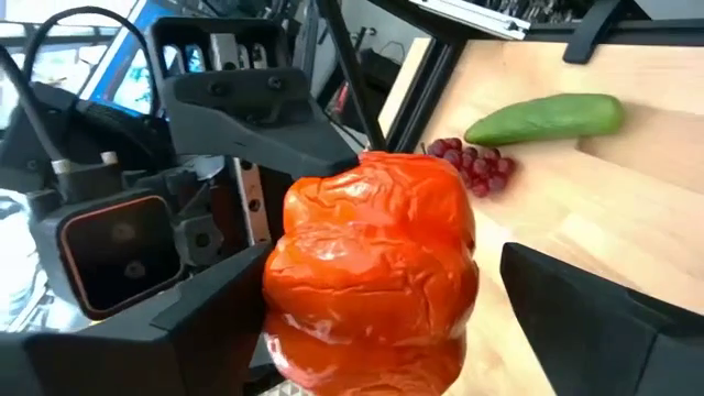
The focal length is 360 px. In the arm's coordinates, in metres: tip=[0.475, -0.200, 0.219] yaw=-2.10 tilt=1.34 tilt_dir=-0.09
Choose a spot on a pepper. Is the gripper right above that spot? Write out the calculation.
Pepper: at (374, 276)
Going straight down, the gripper lands at: (387, 263)
Error right in the picture ≈ 0.016 m, ignoring height (the point only appears left of the landing spot because of the viewpoint)
Error up in the picture ≈ -0.018 m
Picture right, in the arm's axes = (cos(yaw), sin(yaw)) = (cos(-2.10), sin(-2.10)) = (-0.505, -0.863)
Picture up, in the arm's axes = (-sin(yaw), cos(yaw)) = (0.863, -0.505)
Move = error right · picture right + error up · picture up = 0.016 · (-0.505, -0.863) + (-0.018) · (0.863, -0.505) = (-0.024, -0.005) m
New position = tip + move = (0.475, -0.200) + (-0.024, -0.005) = (0.451, -0.205) m
Distance to move = √((-0.024)² + (-0.005)²) = 0.025 m
Lined up (within 0.02 m)? 0.025 ≥ 0.02, so no
